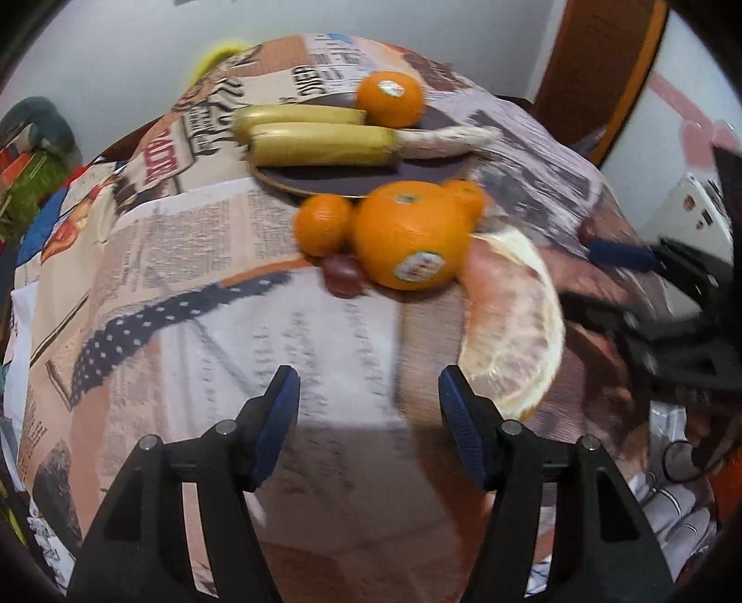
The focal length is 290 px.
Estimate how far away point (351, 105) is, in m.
0.248
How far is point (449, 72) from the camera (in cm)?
44.8
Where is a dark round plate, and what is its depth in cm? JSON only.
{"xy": [346, 181], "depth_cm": 19.5}
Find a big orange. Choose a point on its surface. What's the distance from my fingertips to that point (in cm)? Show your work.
Where the fingertips would meet: at (372, 373), depth ≈ 13.1 cm
Big orange: at (411, 237), depth ≈ 12.2 cm
Forward = object depth - fingertip depth = 12.2 - 13.1 = -0.9 cm
Right of the fingertips ≈ 1.7 cm
Down from the fingertips ≈ -6.2 cm
Total distance = sqrt(forward^2 + right^2 + down^2) = sqrt((-0.9)^2 + 1.7^2 + (-6.2)^2) = 6.5 cm
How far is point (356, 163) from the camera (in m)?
0.190
